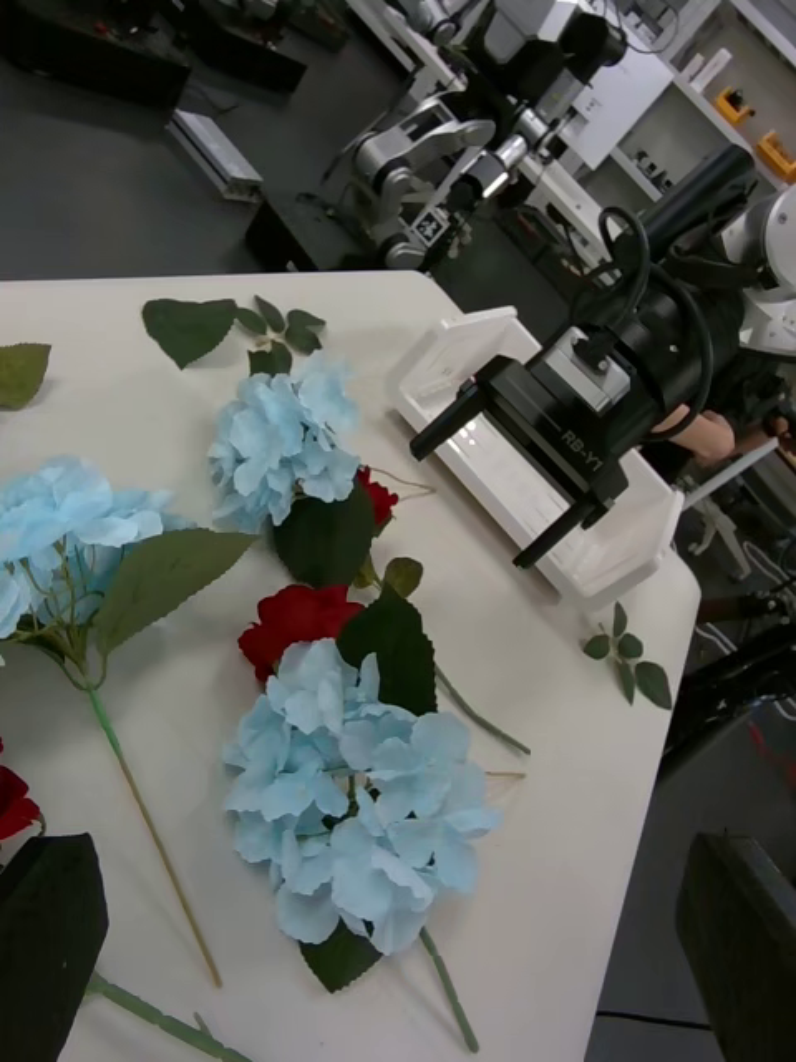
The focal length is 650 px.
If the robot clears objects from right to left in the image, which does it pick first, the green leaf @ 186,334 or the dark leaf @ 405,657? the dark leaf
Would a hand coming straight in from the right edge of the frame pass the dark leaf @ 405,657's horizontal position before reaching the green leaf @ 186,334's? yes
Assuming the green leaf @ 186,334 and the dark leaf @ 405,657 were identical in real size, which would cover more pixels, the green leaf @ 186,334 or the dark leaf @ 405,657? the dark leaf
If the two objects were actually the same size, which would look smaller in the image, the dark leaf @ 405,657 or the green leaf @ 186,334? the green leaf
